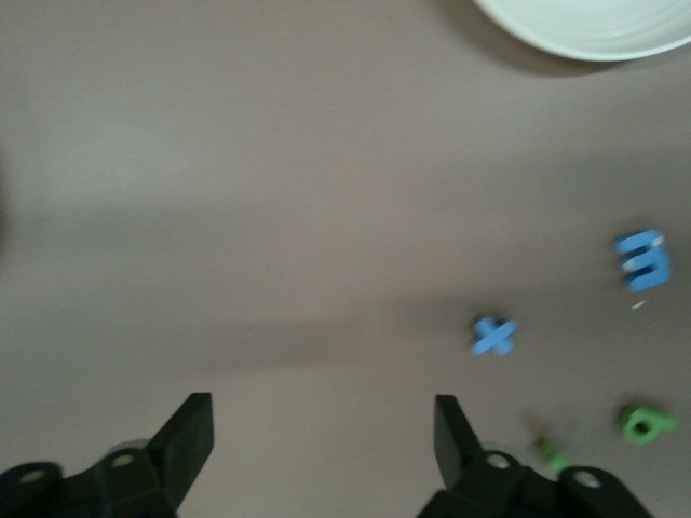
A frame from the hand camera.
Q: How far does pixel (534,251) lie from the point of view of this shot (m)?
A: 0.270 m
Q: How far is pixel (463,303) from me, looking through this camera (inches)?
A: 11.0 in
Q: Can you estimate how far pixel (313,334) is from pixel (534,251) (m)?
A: 0.155 m
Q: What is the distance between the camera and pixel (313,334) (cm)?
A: 28.4 cm
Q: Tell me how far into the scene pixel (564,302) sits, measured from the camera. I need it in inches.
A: 10.9 in
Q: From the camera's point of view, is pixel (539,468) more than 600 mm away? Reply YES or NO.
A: NO
